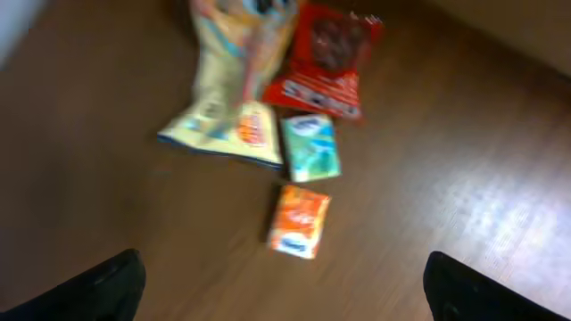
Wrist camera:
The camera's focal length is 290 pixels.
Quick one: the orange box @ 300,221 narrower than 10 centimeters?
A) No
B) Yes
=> B) Yes
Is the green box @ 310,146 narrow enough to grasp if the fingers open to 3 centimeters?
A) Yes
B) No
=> B) No
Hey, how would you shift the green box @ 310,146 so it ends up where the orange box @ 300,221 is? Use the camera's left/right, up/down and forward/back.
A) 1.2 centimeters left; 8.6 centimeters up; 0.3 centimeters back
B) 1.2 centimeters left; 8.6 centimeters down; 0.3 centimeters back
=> B) 1.2 centimeters left; 8.6 centimeters down; 0.3 centimeters back
